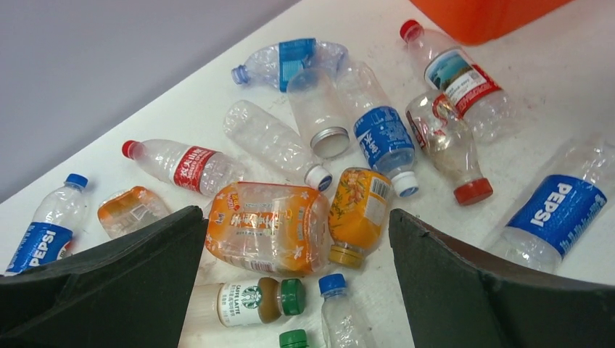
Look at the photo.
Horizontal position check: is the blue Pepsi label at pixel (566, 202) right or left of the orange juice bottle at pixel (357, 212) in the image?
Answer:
Right.
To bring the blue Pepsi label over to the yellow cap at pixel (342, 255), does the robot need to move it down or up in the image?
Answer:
Down.
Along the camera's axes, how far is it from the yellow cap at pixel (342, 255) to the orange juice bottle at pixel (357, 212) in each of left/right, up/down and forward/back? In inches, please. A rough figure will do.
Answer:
Right by 1 in; up by 2 in; forward by 0 in.
